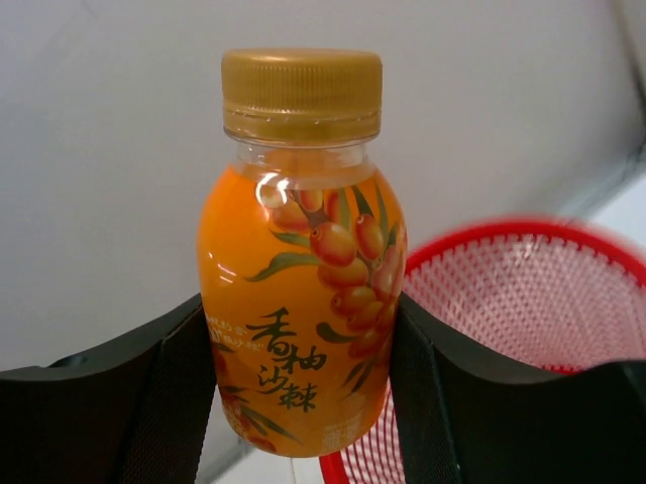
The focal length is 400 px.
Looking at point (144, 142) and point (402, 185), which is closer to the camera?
point (144, 142)

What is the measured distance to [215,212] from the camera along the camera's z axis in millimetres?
96

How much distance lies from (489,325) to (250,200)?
374mm

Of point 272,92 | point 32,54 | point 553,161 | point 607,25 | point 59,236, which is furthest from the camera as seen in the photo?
point 553,161

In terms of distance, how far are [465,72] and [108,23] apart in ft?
1.25

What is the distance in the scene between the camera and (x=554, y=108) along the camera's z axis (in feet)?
1.69

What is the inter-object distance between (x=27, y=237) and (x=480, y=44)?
54.9cm

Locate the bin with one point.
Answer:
(515, 334)

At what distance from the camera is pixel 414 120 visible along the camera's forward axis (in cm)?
48.0

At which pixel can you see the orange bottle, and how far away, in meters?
(300, 257), 0.089 meters

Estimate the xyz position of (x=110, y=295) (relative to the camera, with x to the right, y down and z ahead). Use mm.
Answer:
(-262, 59, 484)

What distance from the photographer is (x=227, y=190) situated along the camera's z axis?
0.10 m

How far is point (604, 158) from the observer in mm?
556

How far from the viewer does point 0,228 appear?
1.341ft

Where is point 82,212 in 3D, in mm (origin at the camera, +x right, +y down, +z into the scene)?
(-263, -39, 427)

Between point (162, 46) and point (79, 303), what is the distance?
0.31 m

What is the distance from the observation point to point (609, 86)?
517 mm

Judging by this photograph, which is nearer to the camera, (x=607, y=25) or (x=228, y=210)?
(x=228, y=210)

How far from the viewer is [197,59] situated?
39.0 centimetres
